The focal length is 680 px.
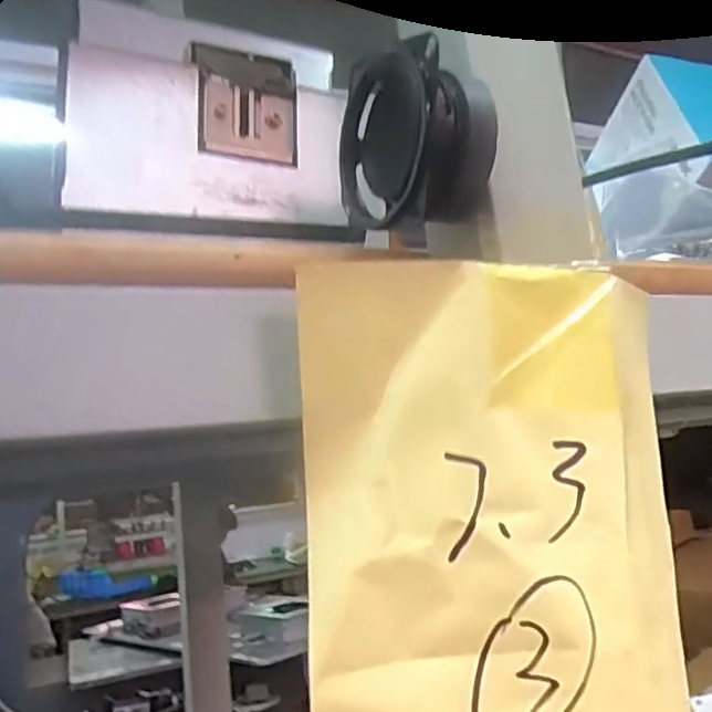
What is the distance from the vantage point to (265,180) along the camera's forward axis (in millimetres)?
256

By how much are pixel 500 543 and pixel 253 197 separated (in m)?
0.152

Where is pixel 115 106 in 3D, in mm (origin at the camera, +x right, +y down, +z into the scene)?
(-84, -87, 236)

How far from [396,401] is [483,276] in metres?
0.043

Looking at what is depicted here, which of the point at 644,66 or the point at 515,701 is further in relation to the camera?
the point at 644,66

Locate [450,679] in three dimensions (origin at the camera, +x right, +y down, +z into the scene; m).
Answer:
(0.023, 0.080, 0.167)

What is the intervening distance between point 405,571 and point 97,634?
88.16 inches

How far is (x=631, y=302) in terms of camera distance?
215 millimetres

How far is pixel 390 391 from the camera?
0.596 ft

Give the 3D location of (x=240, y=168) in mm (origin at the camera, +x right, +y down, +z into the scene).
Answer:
(-43, -70, 253)

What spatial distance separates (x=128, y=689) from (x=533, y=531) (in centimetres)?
182.0

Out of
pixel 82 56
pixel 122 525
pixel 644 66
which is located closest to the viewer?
pixel 82 56

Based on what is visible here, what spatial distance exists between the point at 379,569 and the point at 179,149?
164 millimetres

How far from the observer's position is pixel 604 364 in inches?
7.70

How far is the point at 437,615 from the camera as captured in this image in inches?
6.70

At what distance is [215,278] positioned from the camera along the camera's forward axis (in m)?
0.201

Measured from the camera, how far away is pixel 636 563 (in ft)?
0.602

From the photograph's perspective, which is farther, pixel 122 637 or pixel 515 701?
pixel 122 637

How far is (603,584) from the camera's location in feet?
0.582

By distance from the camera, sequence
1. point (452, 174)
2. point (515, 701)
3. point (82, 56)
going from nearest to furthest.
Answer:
point (515, 701), point (452, 174), point (82, 56)

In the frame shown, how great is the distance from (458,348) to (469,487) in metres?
0.037

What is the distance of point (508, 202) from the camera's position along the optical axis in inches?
7.91

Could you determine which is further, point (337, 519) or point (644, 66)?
point (644, 66)
